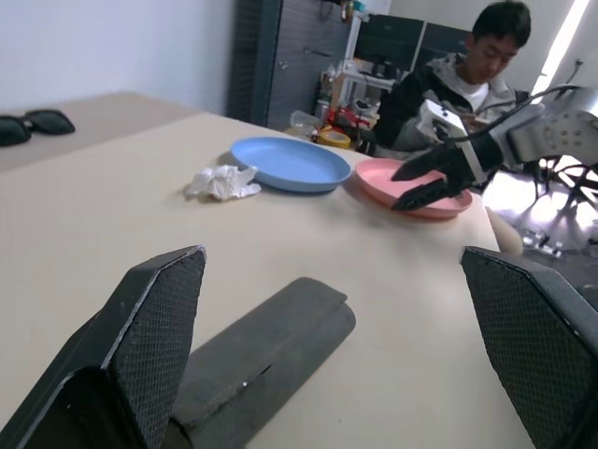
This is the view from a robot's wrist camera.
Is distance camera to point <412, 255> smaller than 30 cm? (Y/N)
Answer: N
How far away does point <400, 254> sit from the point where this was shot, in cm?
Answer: 43.2 cm
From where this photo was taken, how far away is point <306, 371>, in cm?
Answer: 24.2 cm
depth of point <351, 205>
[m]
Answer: 0.530 m
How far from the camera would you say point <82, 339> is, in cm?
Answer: 6.0 cm
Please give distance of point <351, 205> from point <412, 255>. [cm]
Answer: 12.9 cm
